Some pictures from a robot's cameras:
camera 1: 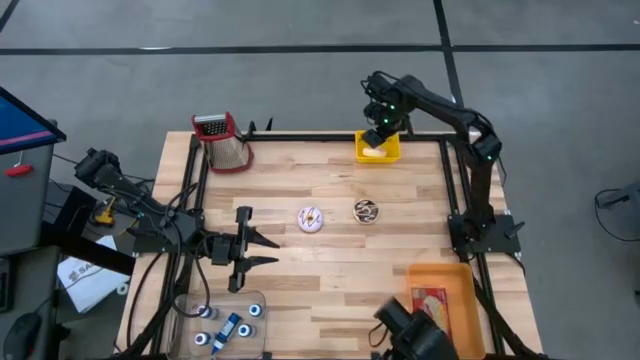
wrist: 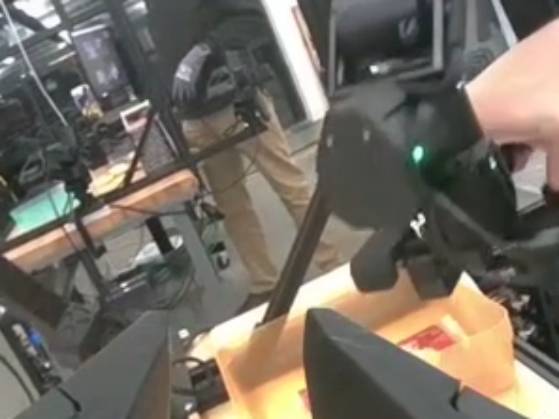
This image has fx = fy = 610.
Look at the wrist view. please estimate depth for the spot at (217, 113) 2113 millimetres
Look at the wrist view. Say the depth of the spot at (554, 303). 773 millimetres
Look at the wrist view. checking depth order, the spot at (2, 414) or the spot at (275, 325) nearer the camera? The spot at (275, 325)
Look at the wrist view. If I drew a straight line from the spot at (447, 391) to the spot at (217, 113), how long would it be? 2081 millimetres
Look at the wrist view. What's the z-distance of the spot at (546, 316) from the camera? 775 millimetres
